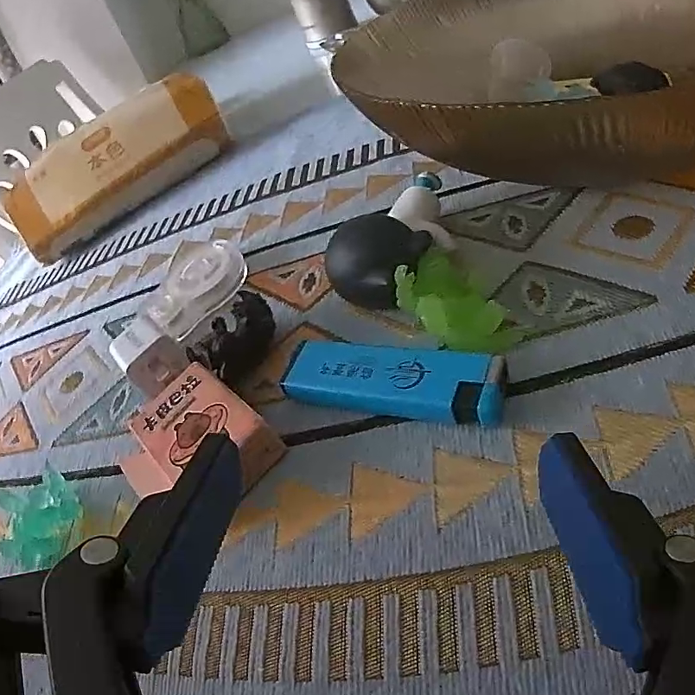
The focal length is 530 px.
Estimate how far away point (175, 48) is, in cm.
88.0
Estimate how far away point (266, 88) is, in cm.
52.7
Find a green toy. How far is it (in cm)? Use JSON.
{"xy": [439, 294], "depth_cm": 18.7}
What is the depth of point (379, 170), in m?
0.305
